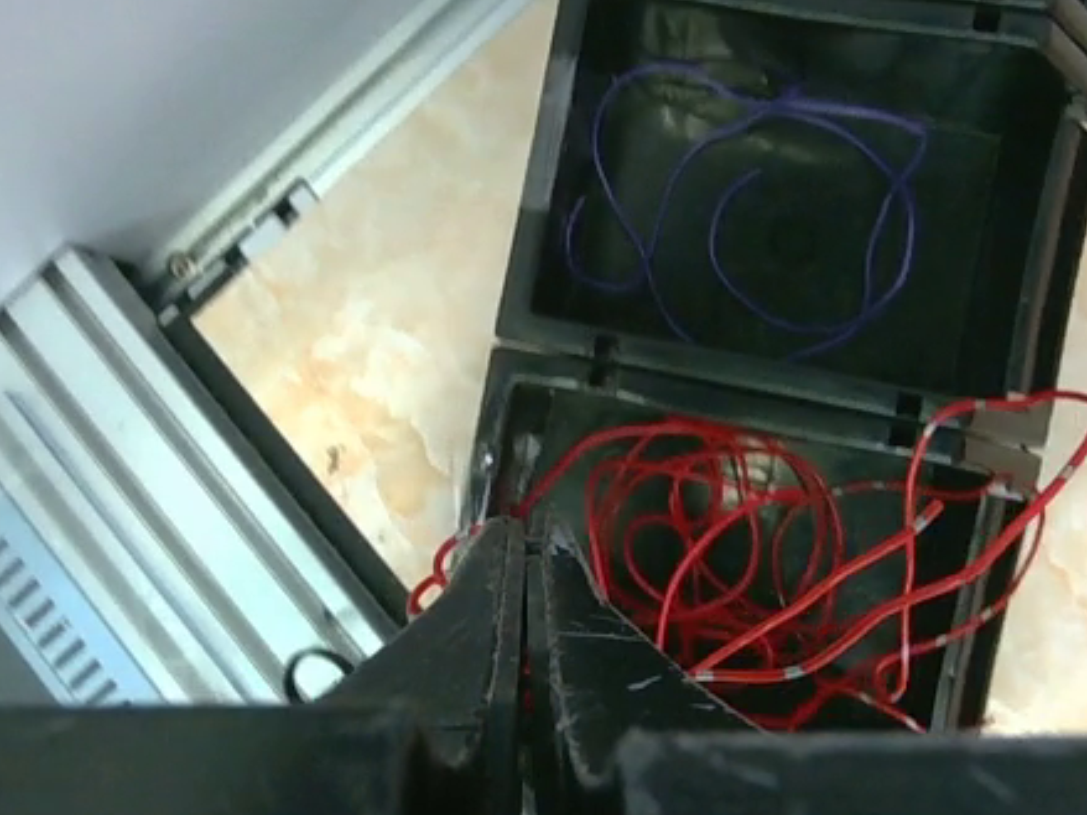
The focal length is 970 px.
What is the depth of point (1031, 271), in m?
0.304
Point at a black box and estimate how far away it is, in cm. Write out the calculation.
Location: (1013, 105)
Edge pixels: (539, 133), (1083, 239)
Span in pixels = √((1083 - 539)² + (239 - 133)²) = 554 px
Real span ≈ 17.9 cm
Distance = focal length · real span / span in pixels = 970 · 17.9 / 554 = 31.3 cm
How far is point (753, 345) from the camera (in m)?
0.358
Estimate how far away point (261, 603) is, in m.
0.391
